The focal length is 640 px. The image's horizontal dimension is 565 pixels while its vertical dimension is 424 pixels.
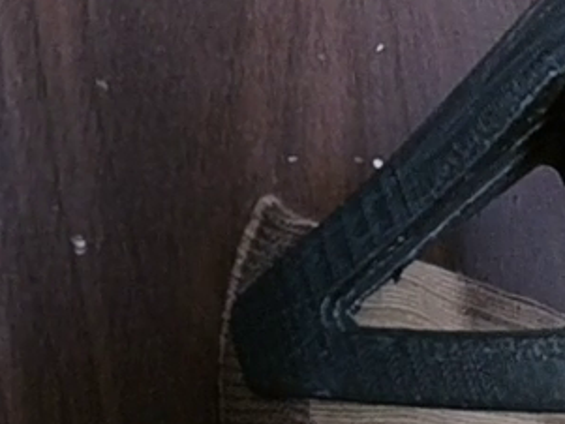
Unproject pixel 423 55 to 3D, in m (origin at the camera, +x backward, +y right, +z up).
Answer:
(-0.148, 0.034, 0.038)

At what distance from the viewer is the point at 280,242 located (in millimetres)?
116

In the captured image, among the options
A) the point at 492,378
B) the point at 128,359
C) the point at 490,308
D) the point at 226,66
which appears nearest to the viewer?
the point at 492,378

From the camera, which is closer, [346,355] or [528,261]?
[346,355]

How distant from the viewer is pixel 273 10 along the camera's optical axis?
0.13m

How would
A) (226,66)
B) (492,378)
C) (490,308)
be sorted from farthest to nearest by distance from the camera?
(490,308) → (226,66) → (492,378)

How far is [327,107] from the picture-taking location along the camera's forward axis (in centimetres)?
12.9

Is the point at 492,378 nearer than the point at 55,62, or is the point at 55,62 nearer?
the point at 492,378

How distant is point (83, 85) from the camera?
0.338 ft

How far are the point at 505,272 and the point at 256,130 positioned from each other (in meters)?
0.07

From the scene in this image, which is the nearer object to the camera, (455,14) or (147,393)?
(147,393)

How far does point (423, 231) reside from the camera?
87 millimetres

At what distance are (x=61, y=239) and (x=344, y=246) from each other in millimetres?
44

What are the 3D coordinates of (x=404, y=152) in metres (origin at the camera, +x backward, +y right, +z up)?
(-0.087, 0.017, 0.008)

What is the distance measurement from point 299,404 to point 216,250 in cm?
3.1

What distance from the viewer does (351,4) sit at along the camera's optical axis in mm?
140

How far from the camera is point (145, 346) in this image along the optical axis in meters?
0.10

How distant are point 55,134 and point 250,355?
0.155 feet

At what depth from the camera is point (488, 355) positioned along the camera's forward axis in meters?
0.08

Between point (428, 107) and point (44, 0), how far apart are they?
0.09m

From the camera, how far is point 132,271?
0.10 m

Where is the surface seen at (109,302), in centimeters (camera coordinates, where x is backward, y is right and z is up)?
(-9.8, -2.7, -1.5)
